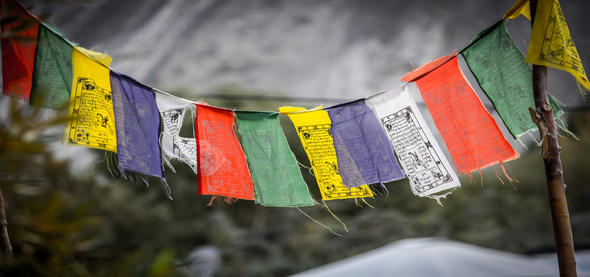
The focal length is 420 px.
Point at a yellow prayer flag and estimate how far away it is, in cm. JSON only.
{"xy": [91, 102], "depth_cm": 88.0}
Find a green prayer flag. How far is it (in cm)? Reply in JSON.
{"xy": [504, 78], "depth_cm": 79.6}
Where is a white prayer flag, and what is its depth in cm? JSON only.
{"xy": [413, 143], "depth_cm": 86.7}
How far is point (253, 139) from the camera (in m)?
0.974
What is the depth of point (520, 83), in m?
0.779
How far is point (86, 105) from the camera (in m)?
0.874
